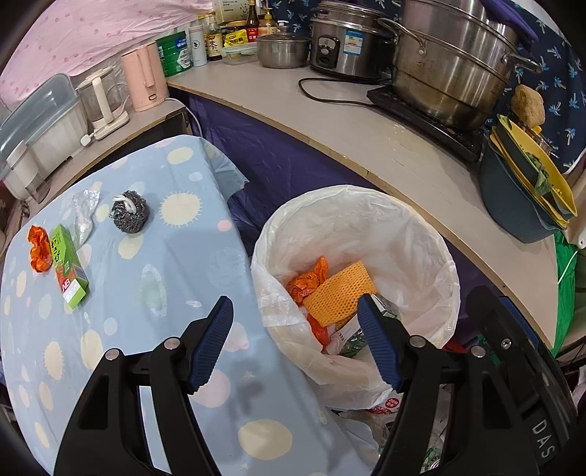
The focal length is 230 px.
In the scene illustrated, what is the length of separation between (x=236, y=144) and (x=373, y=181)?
0.506m

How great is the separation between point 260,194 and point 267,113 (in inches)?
15.19

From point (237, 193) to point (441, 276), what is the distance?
2.611ft

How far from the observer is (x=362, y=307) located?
0.111 meters

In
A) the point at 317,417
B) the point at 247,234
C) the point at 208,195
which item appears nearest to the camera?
the point at 317,417

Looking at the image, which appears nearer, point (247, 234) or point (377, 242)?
point (377, 242)

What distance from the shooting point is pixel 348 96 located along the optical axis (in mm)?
465

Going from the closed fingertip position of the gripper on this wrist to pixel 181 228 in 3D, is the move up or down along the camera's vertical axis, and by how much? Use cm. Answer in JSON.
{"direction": "up", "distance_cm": 4.8}

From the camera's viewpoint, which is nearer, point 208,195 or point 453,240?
point 453,240

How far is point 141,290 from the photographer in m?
0.227

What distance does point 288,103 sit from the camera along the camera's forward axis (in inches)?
16.55

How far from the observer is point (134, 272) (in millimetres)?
238

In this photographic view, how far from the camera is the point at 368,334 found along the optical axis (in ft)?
0.319

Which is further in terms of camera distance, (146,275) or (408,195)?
(408,195)

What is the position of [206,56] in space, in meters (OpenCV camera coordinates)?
(-0.365, -0.758, 0.665)

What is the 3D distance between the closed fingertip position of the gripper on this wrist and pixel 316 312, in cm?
25.9

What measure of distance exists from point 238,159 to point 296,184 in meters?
0.249

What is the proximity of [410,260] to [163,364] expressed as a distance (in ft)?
1.117

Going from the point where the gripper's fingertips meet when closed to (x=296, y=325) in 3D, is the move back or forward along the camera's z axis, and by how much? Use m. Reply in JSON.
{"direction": "forward", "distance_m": 0.067}

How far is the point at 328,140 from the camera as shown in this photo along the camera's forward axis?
1.127ft

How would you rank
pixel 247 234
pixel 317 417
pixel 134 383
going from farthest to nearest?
pixel 247 234, pixel 317 417, pixel 134 383

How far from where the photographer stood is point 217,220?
294 mm

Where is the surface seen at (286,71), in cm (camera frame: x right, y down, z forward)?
(-2.1, -51.7, 56.3)

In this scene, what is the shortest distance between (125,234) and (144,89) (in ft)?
1.951

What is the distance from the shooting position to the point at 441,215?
271 mm

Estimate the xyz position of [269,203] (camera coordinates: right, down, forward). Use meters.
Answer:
(-0.082, -0.117, 0.758)

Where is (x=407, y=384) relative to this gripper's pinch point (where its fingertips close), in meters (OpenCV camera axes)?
(0.039, 0.015, -0.073)
